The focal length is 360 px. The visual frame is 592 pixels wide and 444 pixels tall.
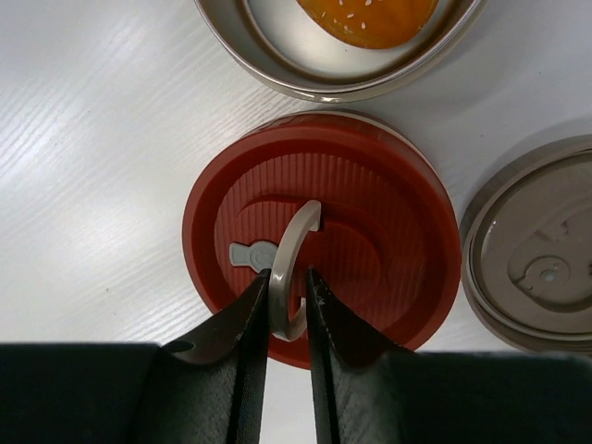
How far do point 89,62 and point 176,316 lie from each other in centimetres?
17.3

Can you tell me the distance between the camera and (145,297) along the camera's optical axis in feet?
0.863

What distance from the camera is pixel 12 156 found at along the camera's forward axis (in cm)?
24.2

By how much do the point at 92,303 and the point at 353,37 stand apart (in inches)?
10.39

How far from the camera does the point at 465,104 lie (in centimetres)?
17.0

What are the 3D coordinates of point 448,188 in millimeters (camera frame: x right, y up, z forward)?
(79, 19, 186)

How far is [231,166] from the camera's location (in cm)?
14.2

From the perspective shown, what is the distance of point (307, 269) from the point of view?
143 mm

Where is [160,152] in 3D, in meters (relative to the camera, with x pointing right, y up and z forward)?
(-0.081, 0.044, 0.216)

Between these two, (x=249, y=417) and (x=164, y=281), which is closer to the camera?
(x=249, y=417)

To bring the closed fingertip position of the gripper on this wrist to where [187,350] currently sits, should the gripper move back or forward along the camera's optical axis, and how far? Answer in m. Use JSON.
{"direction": "back", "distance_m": 0.079}

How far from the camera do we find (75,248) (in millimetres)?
260

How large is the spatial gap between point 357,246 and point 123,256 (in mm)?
185

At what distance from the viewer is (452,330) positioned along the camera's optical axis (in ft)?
0.712

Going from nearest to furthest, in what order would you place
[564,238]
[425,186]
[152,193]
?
1. [425,186]
2. [564,238]
3. [152,193]

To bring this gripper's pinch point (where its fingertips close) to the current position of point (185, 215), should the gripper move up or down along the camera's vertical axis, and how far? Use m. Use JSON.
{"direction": "up", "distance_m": 0.025}

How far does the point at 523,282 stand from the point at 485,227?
4.0 cm

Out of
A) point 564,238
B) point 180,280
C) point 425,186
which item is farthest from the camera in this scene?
point 180,280

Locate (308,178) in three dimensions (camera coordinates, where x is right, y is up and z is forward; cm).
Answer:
(0.5, 1.7, 13.7)

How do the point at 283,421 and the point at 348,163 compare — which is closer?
the point at 348,163

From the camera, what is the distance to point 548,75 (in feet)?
0.519

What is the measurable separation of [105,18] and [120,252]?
14.5 cm

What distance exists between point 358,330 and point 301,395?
20.6 cm

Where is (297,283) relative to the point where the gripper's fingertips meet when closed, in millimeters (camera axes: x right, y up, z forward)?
(4, -4, -2)

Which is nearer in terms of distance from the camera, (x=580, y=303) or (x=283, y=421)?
(x=580, y=303)

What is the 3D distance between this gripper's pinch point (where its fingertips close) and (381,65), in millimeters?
106

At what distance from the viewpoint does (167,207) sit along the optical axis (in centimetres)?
22.9
